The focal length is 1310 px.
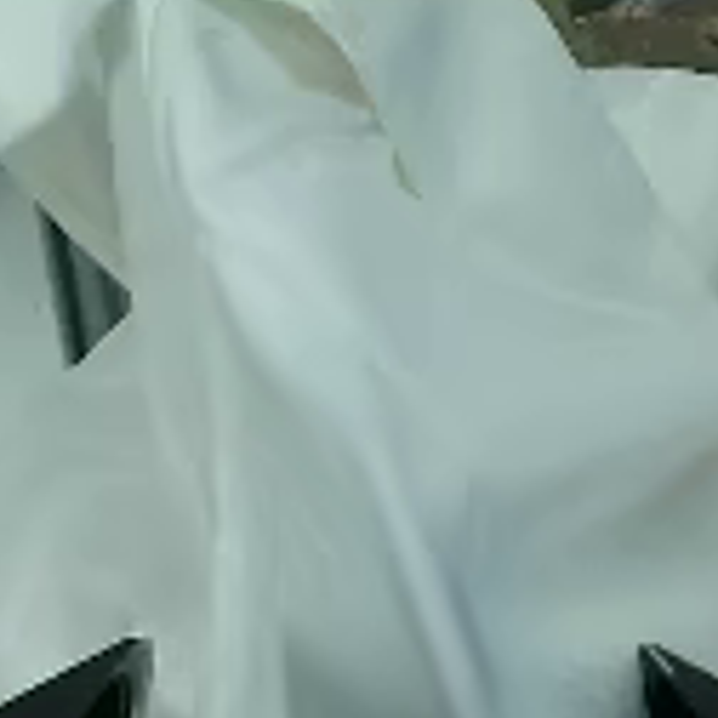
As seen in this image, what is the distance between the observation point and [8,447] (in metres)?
0.547

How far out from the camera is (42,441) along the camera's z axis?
1.791 feet

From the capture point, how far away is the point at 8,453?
542 mm

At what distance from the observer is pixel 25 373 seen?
0.609 metres

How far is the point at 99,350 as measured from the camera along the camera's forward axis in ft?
1.849
